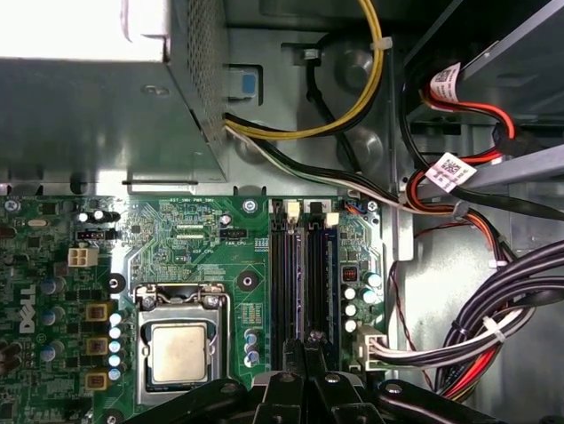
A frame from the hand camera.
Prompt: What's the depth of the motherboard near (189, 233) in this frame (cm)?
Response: 20.2 cm

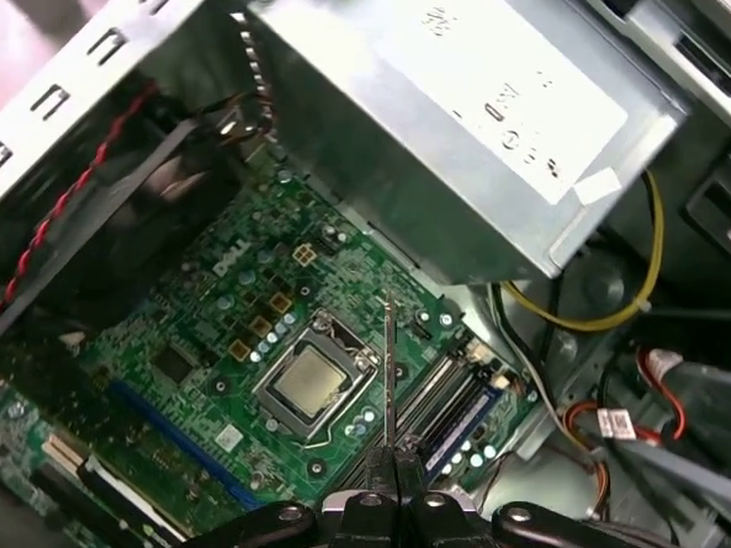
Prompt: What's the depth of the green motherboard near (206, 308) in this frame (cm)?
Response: 28.9 cm

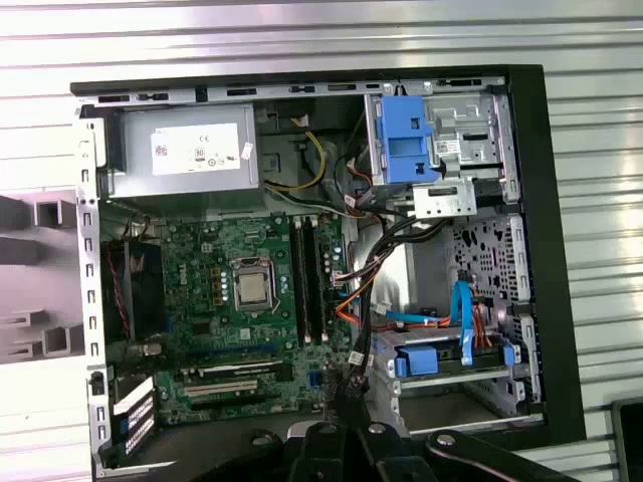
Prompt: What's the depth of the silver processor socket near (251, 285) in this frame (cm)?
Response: 49.3 cm

